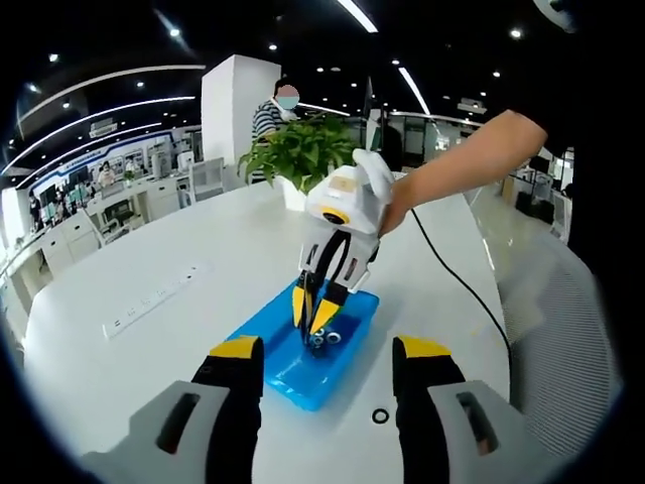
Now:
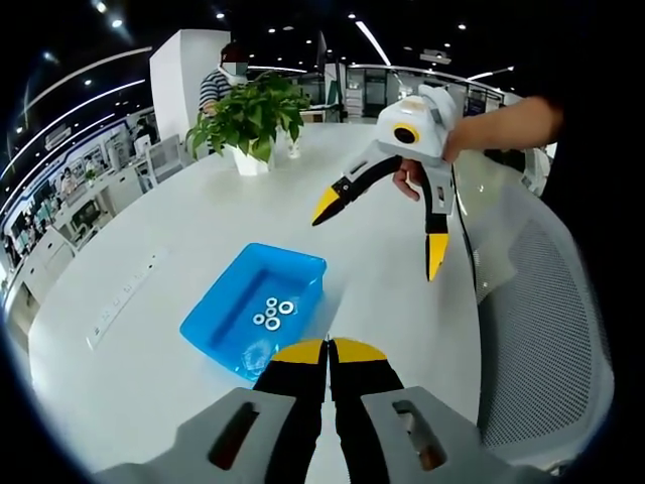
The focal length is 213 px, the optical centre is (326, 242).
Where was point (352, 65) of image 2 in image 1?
[393, 112]
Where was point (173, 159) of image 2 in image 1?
[214, 181]
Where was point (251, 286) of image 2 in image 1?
hidden
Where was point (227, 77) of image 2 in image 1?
[279, 110]
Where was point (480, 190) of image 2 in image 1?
[509, 243]
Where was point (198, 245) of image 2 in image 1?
[242, 267]
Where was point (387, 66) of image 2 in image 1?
[426, 114]
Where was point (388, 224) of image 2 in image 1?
[430, 271]
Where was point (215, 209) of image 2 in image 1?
[261, 236]
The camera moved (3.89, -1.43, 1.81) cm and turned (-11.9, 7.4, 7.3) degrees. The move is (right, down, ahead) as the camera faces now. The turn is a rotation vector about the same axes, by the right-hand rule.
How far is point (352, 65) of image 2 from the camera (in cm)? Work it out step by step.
In image 1: (393, 112)
Lens distortion: too large to triangulate
Estimated depth ≈ 451.4 cm
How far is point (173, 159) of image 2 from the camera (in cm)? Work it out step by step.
In image 1: (214, 181)
Lens distortion: too large to triangulate
Estimated depth ≈ 186.5 cm
